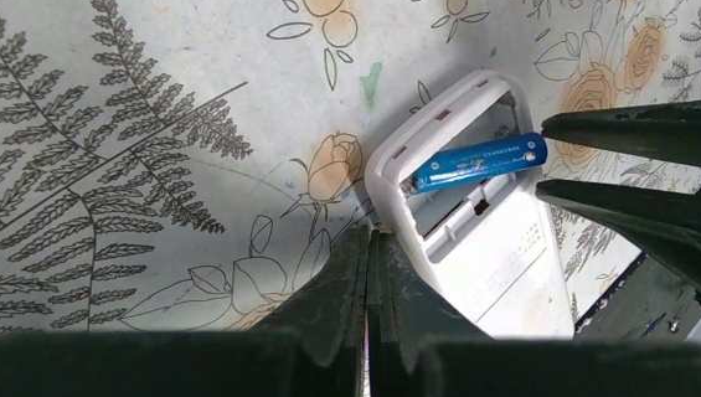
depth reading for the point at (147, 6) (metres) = 0.101
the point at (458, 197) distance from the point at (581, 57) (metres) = 0.079
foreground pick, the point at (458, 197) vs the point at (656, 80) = point at (458, 197)
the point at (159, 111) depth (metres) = 0.109
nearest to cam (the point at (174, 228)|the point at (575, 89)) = point at (174, 228)
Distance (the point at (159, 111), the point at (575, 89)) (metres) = 0.148
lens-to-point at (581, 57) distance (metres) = 0.186
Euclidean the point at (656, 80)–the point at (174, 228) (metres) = 0.212
